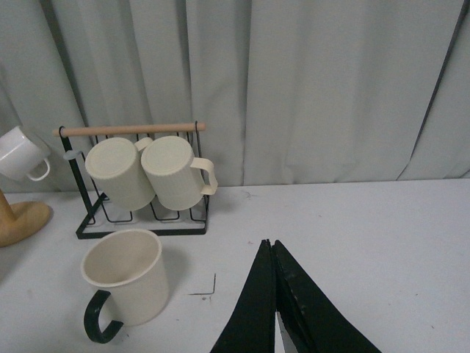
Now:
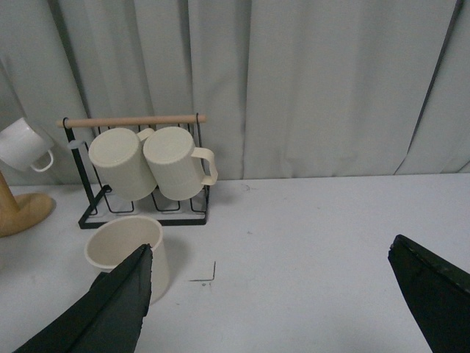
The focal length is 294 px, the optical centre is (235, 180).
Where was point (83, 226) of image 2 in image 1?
[80, 237]
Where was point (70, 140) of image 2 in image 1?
[66, 150]
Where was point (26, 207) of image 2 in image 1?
[23, 216]
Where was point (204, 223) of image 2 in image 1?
[204, 232]
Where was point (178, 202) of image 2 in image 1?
[178, 212]
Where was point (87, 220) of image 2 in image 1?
[84, 230]
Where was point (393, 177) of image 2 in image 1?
[395, 183]
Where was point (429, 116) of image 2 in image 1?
[433, 122]
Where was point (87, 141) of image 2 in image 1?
[84, 151]
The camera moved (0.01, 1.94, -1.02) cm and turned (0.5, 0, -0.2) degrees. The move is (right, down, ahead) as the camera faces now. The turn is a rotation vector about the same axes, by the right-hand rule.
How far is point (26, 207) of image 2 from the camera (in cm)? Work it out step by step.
In image 1: (23, 216)
Lens distortion: small
Corrected for the turn = (23, 216) rotated by (-0.5, 0, 0.2) degrees = (23, 218)
Disparity in y = 218 - 207 = 11 px
Pixels from centre = 218 - 180 = 38 px
Depth = (focal length · move down - pixels from centre · move ahead) / disparity = (294 · 1.94 - 38 · (-1.02)) / 11 = (570.36 - (-38.76)) / 11 = 609.12 / 11 = 55.4 cm
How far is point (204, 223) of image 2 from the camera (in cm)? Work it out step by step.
In image 1: (204, 232)
Lens distortion: small
Corrected for the turn = (204, 232) rotated by (-0.5, 0, 0.2) degrees = (204, 235)
Disparity in y = 235 - 223 = 12 px
Pixels from centre = 235 - 180 = 55 px
Depth = (focal length · move down - pixels from centre · move ahead) / disparity = (294 · 1.94 - 55 · (-1.02)) / 12 = (570.36 - (-56.1)) / 12 = 626.46 / 12 = 52.2 cm
